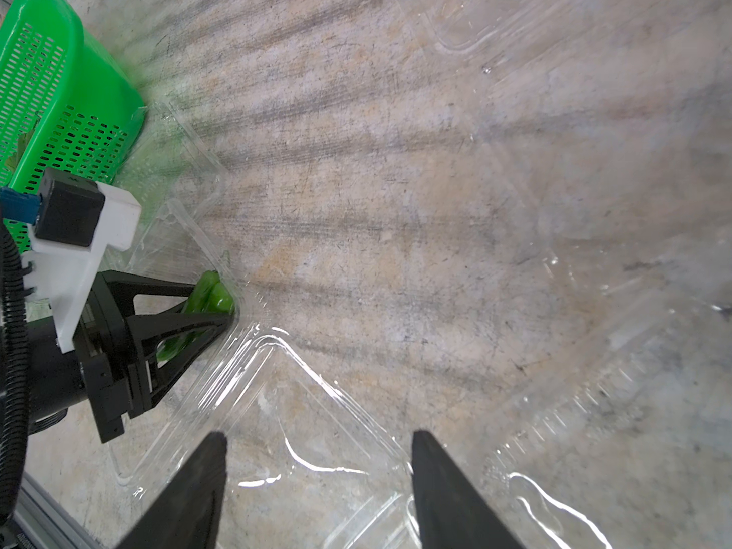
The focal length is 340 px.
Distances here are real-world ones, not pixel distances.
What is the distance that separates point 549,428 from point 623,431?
28 millimetres

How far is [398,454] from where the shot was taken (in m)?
0.209

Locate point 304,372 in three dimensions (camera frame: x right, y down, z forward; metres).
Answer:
(-0.046, 0.065, 0.239)

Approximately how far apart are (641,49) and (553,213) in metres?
0.085

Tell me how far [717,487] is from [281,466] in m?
0.221

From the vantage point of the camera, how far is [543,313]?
190 mm

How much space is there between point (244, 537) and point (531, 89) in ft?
1.103

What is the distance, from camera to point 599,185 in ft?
0.617

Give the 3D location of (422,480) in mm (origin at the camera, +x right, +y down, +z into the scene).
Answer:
(14, 50, 93)

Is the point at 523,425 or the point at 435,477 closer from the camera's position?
the point at 435,477

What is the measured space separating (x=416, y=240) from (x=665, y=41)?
0.148 metres

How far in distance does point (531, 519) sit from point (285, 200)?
9.35 inches

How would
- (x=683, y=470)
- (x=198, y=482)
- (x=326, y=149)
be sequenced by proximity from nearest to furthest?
(x=198, y=482) → (x=683, y=470) → (x=326, y=149)

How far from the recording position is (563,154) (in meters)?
0.196

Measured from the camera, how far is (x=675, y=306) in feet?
0.566

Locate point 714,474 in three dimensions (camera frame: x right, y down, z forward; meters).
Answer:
(0.139, 0.075, 0.162)

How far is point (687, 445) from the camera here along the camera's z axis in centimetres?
16.6

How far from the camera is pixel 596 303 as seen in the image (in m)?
0.183

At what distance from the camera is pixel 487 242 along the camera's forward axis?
204 mm

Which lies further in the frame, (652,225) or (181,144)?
(181,144)

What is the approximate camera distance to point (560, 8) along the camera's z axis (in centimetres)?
20.6

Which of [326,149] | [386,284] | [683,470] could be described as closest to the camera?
[683,470]

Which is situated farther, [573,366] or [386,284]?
[386,284]
